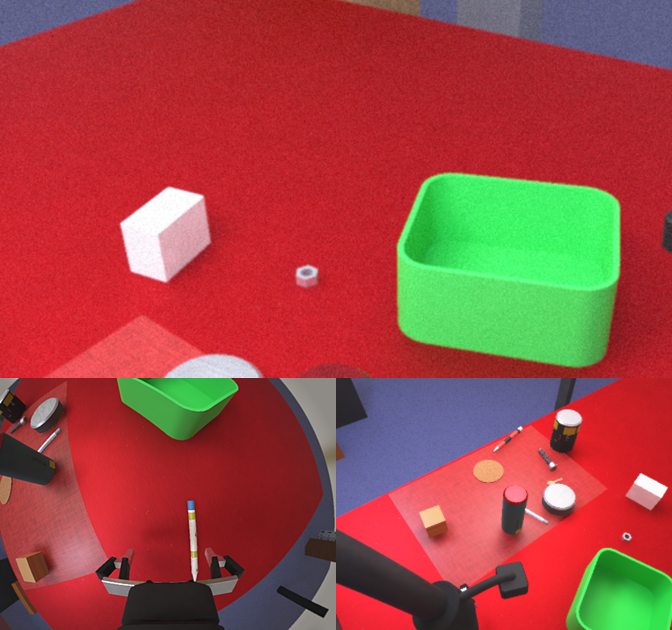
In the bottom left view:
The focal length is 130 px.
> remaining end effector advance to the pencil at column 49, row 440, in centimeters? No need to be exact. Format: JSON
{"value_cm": 7}
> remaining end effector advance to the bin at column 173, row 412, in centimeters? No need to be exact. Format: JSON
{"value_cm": 5}
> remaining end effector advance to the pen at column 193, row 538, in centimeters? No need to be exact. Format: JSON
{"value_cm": 4}
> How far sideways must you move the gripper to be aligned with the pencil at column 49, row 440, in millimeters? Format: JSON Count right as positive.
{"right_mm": -240}
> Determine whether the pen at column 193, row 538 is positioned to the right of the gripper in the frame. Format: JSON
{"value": true}
